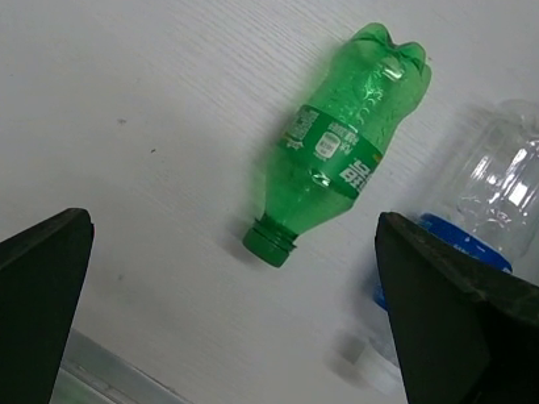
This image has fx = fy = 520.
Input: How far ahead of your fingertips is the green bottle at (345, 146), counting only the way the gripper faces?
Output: About 0.116 meters.
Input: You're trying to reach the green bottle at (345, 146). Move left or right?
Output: Right!
